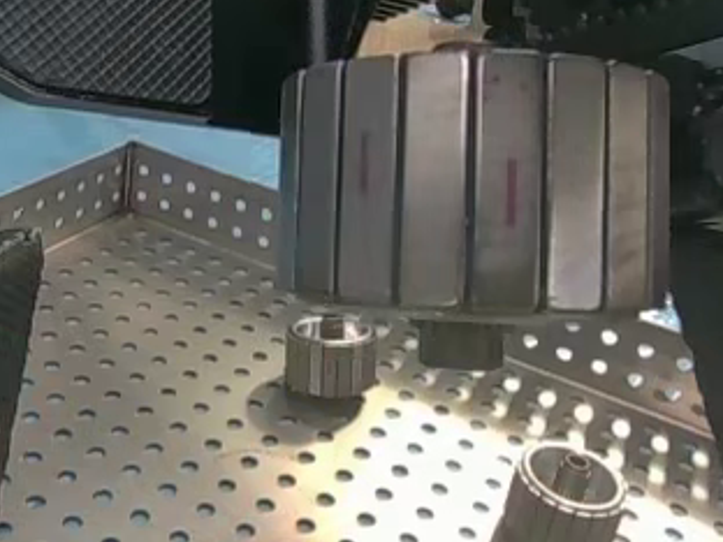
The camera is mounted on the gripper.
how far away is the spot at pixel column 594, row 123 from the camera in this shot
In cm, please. 8.4 cm
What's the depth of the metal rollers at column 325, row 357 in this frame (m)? 0.337 m
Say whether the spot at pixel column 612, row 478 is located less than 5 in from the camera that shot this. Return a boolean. false
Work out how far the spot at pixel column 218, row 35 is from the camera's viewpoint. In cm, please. 11.2 cm
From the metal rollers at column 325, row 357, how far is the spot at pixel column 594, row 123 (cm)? 25.9 cm
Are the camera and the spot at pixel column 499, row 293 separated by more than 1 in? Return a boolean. true
